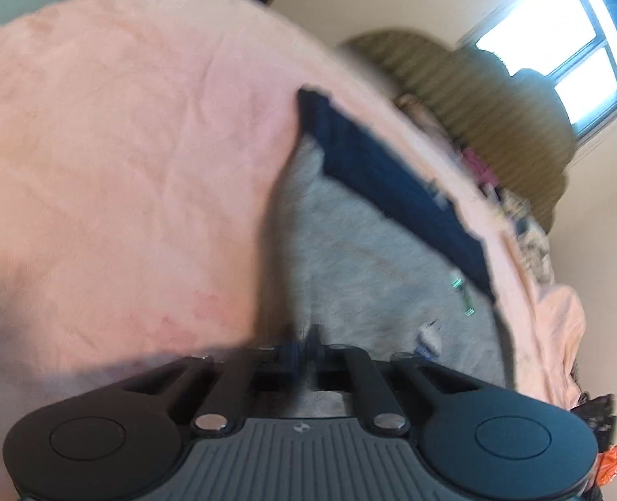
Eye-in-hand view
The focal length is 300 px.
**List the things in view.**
Gripper, pink sheet, grey and navy garment, headboard, window, patterned fabric

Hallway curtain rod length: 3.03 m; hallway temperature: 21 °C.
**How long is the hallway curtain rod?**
3.03 m

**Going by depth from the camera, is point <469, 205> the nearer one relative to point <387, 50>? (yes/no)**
Yes

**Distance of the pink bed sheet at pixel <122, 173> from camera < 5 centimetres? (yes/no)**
No

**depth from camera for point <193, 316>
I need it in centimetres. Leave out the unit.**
12

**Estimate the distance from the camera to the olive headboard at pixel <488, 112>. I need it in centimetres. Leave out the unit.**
130

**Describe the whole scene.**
A dark gripper reaches over a bed covered in a pink sheet, where a grey and navy garment is laid out. Behind it are a padded, scalloped headboard and a bright window. The view is tilted.

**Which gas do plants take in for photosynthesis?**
Carbon dioxide

